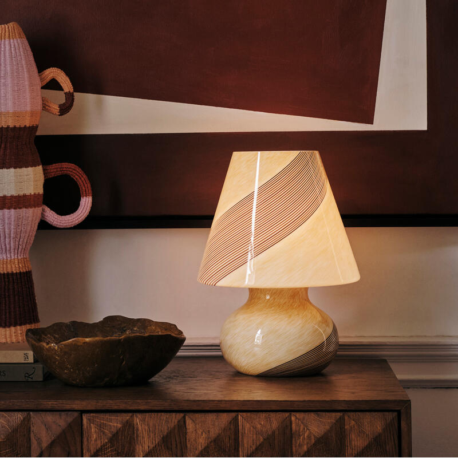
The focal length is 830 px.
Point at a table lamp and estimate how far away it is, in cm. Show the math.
Location: (278, 261)
Edge pixels: (275, 151), (280, 376)
Apparent size = sqrt((280 - 275)^2 + (376 - 151)^2) = 225 px
Real size: about 40.7 cm
Depth = focal length * real size / apparent size = 830 * 40.7 / 225 = 150.1 cm
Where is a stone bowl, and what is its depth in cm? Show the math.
Location: (106, 350)
Edge pixels: (34, 352), (180, 347)
Apparent size = sqrt((180 - 34)^2 + (352 - 347)^2) = 146 px
Real size: about 26.1 cm
Depth = focal length * real size / apparent size = 830 * 26.1 / 146 = 148.4 cm
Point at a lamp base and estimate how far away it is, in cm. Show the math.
Location: (279, 335)
Edge pixels: (221, 334), (338, 336)
Apparent size = sqrt((338 - 221)^2 + (336 - 334)^2) = 117 px
Real size: about 21.6 cm
Depth = focal length * real size / apparent size = 830 * 21.6 / 117 = 153.2 cm
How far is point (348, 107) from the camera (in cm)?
173.3
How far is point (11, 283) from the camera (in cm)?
164.0
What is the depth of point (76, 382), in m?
1.487
